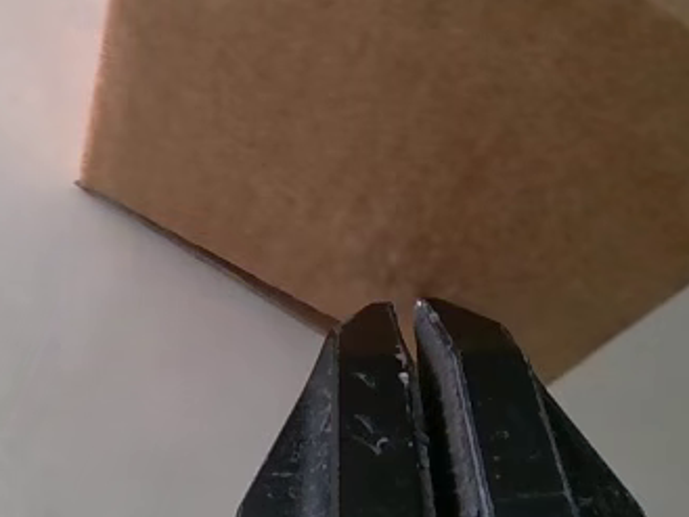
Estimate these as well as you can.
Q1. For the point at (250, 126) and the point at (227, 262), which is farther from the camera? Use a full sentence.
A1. Between the point at (250, 126) and the point at (227, 262), the greater distance from the camera belongs to the point at (227, 262).

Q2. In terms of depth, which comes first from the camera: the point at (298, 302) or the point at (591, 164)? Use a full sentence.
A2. Looking at the point at (298, 302) and the point at (591, 164), what sits nearer the lens is the point at (591, 164).

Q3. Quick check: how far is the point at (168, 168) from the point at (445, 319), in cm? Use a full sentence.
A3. Taking depth into account, the point at (168, 168) and the point at (445, 319) are 3.8 centimetres apart.

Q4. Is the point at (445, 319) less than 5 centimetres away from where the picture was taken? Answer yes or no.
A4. No.

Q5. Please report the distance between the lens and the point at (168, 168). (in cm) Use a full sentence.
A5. From the viewpoint of this photo, the point at (168, 168) is 10.0 centimetres away.

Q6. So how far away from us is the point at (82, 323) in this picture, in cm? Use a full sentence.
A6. The point at (82, 323) has a depth from the camera of 9.9 centimetres.

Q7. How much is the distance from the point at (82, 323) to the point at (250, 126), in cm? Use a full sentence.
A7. The estimated distance from the point at (250, 126) to the point at (82, 323) is 3.2 centimetres.

